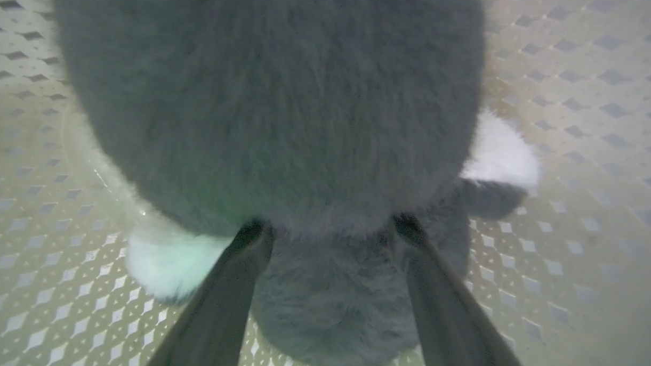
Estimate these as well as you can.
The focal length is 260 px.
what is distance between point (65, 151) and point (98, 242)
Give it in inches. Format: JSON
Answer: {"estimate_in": 2.6}
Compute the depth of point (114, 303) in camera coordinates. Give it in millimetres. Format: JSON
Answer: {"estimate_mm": 152}
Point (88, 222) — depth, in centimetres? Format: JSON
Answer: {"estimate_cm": 17.7}
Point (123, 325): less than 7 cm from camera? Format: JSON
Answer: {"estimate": false}
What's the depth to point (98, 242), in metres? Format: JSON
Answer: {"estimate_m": 0.175}
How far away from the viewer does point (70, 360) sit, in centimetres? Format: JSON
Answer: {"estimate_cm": 12.1}
